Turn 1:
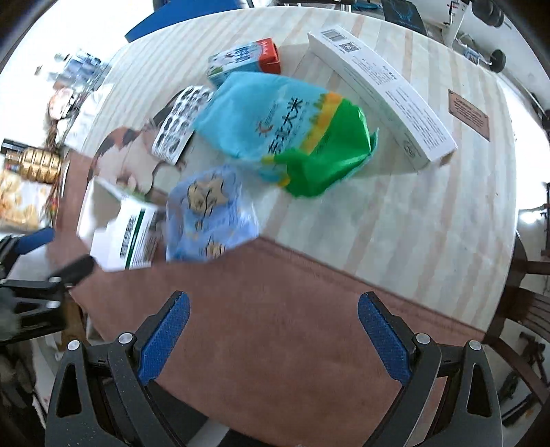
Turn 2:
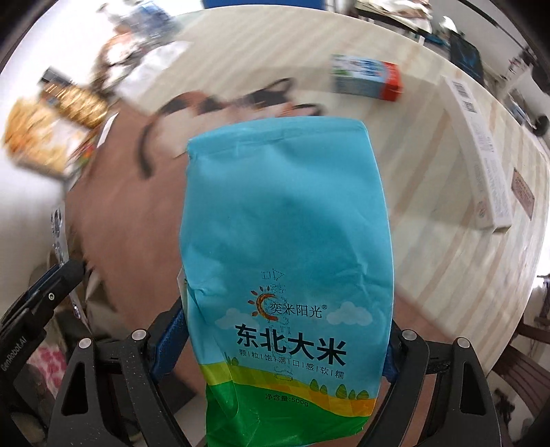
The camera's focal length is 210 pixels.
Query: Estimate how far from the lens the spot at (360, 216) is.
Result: The camera is 69 millimetres from the spot at (360, 216).
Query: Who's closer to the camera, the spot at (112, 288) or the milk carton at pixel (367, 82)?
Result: The closer one is the milk carton at pixel (367, 82).
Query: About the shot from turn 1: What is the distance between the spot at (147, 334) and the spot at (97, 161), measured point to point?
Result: roughly 456 millimetres
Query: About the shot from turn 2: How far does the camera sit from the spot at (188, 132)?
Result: About 278 millimetres from the camera.
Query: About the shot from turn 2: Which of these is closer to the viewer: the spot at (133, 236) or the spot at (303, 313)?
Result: The spot at (303, 313) is nearer the lens.
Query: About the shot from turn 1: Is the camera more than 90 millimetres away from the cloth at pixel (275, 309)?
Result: yes
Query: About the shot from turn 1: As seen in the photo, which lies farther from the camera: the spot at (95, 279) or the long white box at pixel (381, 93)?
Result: the spot at (95, 279)
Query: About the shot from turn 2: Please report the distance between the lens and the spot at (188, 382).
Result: Its depth is about 239 millimetres.
